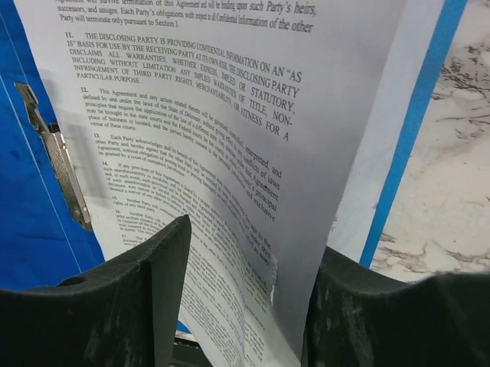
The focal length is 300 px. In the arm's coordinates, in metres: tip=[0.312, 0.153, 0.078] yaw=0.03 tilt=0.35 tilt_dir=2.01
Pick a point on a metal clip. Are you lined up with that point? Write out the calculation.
Metal clip: at (57, 164)
Going straight down, the gripper lands at: (235, 225)
Offset right in the picture ≈ -0.123 m
Offset up in the picture ≈ 0.010 m
Picture right, in the arm's axes = (cos(yaw), sin(yaw)) = (cos(0.03), sin(0.03)) = (1.000, 0.030)
Picture up, in the arm's axes = (-sin(yaw), cos(yaw)) = (-0.030, 1.000)
Move = offset right × picture right + offset up × picture up = -0.123 × (1.000, 0.030) + 0.010 × (-0.030, 1.000) = (-0.123, 0.006) m
Target = tip + move = (0.312, 0.153) + (-0.123, 0.006) = (0.189, 0.159) m
Length of the move = √((-0.123)² + 0.006²) = 0.123 m
Lined up (within 0.02 m)? 0.123 ≥ 0.02, so no
